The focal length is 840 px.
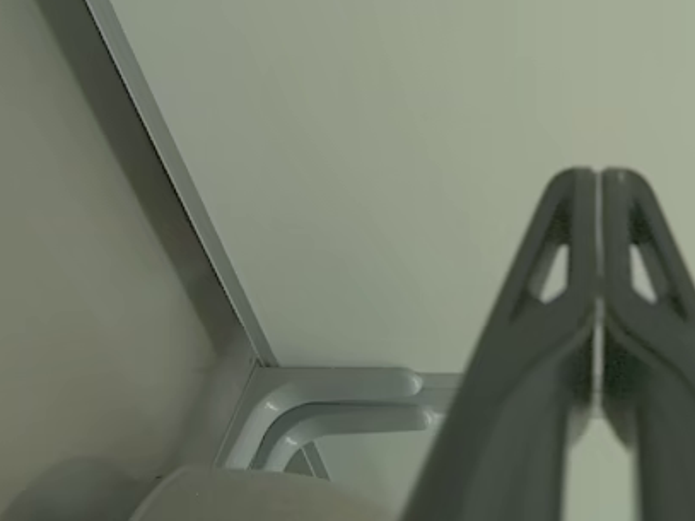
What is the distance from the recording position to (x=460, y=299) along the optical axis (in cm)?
82.5

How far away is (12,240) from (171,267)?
0.22 m

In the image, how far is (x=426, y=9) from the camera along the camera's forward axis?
61.1 cm

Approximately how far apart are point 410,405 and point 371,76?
0.41m

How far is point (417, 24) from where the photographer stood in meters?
0.62

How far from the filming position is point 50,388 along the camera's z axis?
784 mm

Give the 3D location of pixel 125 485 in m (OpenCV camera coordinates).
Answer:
(-0.198, 0.208, 0.885)

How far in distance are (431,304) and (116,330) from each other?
0.29 metres

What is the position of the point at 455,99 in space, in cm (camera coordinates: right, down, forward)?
(8.4, -12.8, 66.2)

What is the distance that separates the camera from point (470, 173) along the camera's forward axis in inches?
27.99

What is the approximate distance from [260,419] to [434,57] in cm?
50.5

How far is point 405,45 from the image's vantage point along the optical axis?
0.64 m

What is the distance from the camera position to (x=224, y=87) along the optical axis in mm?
718

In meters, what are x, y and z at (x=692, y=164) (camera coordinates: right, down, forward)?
(0.279, -0.075, 0.638)

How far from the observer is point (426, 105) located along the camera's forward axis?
672mm

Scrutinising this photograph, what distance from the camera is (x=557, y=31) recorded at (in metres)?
0.59

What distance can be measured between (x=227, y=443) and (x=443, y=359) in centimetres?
25.9
